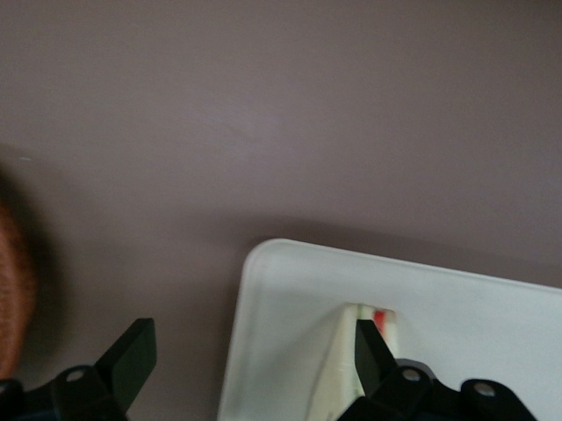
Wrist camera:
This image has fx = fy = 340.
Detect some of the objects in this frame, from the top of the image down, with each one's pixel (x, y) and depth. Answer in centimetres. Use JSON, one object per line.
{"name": "brown round object", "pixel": [18, 281], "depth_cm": 26.7}
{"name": "white plastic tray", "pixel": [463, 325], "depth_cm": 33.3}

